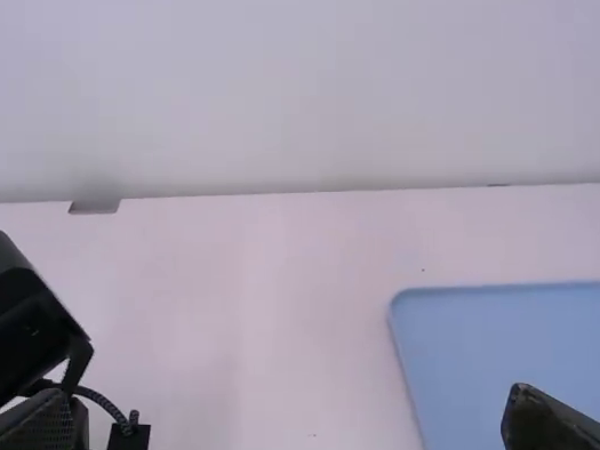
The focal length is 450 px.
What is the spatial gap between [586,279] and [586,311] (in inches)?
1.98

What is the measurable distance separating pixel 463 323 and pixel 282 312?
186 mm

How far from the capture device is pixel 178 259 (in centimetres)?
52.1

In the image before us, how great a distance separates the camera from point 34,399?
8.2cm

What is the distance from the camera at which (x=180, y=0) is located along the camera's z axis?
1.591 feet

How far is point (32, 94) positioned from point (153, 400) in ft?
1.30

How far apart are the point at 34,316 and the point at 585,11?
0.63 metres

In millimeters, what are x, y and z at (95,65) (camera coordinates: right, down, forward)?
(-238, -185, 519)

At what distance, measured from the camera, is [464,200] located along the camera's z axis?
63.3 centimetres

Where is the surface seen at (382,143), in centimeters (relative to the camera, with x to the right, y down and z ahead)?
(11.1, -11.1, 62.2)

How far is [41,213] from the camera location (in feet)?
1.91

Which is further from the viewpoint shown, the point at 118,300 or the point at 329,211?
the point at 329,211

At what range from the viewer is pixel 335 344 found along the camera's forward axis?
0.44m

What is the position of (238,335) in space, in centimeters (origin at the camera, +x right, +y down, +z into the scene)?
(-6.2, 11.0, 44.1)

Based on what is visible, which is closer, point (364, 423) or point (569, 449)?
point (569, 449)

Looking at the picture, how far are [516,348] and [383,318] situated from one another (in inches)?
5.10

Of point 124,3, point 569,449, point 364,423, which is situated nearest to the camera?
point 569,449

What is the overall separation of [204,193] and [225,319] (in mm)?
246

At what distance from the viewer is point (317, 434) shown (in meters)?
0.37

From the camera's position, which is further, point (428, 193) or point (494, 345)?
point (428, 193)

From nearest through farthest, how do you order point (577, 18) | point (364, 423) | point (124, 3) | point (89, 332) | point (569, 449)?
point (569, 449)
point (364, 423)
point (89, 332)
point (124, 3)
point (577, 18)

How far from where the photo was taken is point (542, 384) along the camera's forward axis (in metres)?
0.41

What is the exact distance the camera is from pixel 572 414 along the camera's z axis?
0.08 meters
